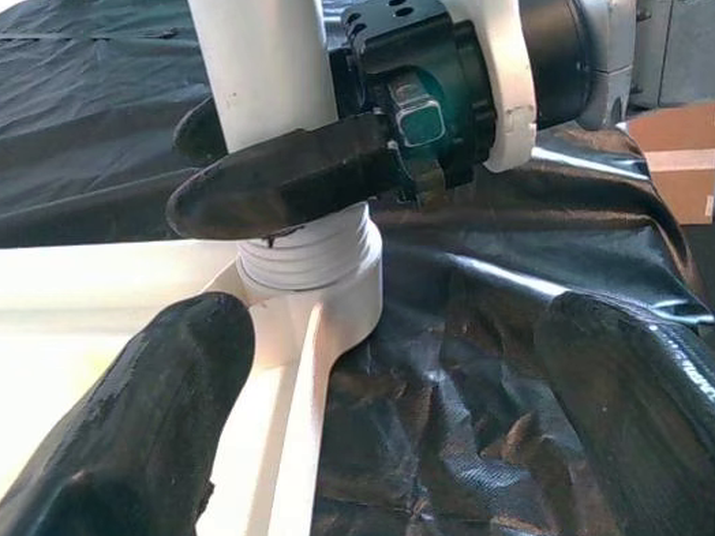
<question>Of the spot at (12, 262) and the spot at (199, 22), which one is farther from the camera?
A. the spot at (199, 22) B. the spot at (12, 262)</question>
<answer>B.</answer>
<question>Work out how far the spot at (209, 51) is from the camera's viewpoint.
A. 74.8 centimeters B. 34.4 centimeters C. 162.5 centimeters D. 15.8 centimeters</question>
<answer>D.</answer>
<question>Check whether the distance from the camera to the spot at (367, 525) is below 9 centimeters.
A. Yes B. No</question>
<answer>B.</answer>
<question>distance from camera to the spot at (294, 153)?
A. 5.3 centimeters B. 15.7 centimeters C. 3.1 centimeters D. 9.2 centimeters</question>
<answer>B.</answer>
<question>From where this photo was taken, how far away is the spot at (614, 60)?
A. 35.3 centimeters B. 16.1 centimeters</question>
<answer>B.</answer>
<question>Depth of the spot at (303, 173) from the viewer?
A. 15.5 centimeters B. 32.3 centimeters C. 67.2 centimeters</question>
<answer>A.</answer>
